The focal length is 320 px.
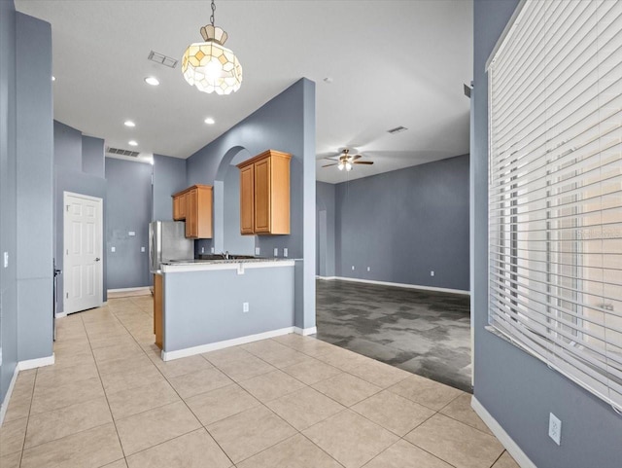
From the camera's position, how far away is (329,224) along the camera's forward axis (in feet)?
36.7

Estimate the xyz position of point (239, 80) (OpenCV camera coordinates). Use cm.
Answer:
(-54, -117, 246)

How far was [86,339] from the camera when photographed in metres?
4.14

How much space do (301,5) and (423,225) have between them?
673 cm

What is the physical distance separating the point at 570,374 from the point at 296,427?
5.11 ft

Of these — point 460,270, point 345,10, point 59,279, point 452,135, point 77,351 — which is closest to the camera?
point 345,10

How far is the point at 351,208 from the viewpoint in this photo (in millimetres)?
10703

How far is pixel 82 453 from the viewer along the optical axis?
1865mm

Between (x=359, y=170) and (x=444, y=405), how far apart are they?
7791 mm

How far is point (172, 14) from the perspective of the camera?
305 centimetres

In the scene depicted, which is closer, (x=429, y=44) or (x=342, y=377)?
(x=342, y=377)

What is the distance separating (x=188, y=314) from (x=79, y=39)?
10.3ft

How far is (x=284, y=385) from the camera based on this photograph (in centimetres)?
273

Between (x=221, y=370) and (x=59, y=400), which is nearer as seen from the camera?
(x=59, y=400)

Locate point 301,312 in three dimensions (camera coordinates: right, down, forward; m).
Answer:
(-0.12, 1.03, 4.24)

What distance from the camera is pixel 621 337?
1.17 meters

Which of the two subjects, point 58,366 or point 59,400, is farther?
point 58,366

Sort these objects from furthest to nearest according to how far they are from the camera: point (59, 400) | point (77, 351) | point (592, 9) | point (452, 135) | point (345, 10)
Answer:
point (452, 135), point (77, 351), point (345, 10), point (59, 400), point (592, 9)

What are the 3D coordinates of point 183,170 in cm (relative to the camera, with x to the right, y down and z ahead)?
(-319, -158, 808)

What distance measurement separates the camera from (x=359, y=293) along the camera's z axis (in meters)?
7.89

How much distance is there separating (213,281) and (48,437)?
1890mm

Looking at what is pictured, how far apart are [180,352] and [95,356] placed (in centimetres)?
94

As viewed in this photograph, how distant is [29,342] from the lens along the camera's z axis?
3148 mm
